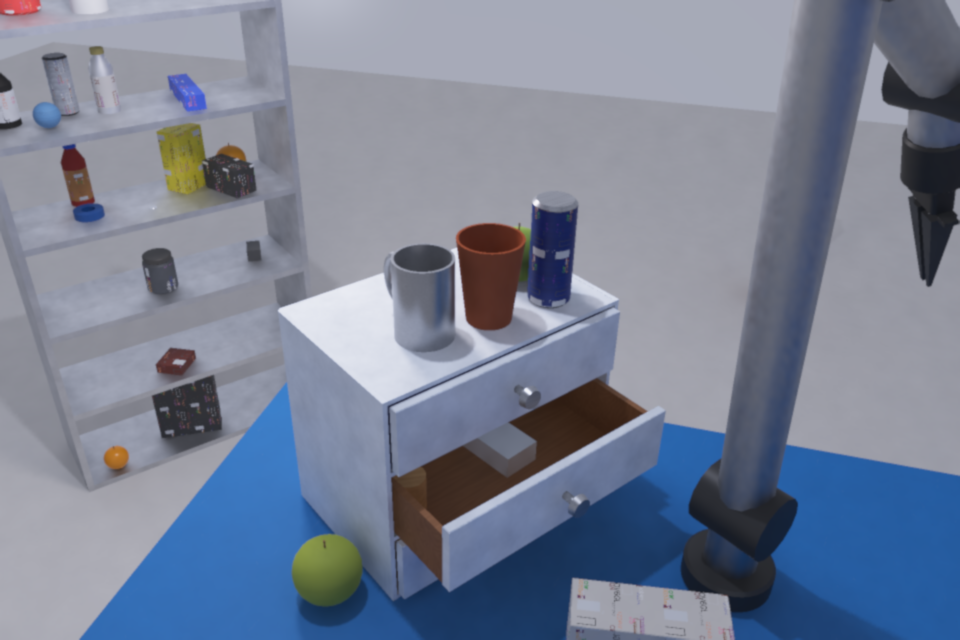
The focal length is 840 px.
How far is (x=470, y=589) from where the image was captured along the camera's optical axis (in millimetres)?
1026

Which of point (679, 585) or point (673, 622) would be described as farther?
point (679, 585)

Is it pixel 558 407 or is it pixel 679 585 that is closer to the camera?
pixel 679 585

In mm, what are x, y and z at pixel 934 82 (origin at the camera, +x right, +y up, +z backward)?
(453, 237, -835)

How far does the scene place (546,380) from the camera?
3.262 ft

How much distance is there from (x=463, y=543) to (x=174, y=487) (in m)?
1.643

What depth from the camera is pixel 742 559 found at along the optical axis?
0.984 metres

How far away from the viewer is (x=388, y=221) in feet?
12.225

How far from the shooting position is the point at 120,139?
4.544 meters

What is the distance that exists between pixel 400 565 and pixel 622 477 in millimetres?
287

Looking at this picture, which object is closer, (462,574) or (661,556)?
(462,574)

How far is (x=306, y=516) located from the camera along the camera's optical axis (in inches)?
44.29

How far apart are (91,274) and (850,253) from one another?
3093mm

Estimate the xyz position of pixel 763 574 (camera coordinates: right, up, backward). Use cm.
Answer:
(34.1, -30.6, -100.9)

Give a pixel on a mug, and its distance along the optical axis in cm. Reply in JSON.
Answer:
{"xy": [422, 296], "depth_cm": 89.4}

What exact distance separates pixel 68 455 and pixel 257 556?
1.590m

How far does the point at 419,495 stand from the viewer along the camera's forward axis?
3.172 feet

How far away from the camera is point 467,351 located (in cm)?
93.5

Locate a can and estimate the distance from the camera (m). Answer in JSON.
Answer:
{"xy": [552, 248], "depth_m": 0.970}
